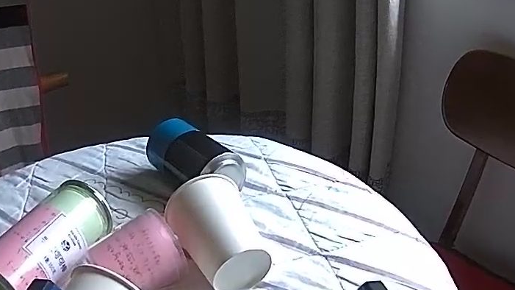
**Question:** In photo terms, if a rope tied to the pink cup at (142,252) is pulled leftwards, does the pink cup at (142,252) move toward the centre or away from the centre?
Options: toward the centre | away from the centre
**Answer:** away from the centre

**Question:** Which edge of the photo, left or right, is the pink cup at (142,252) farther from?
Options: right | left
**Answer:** right

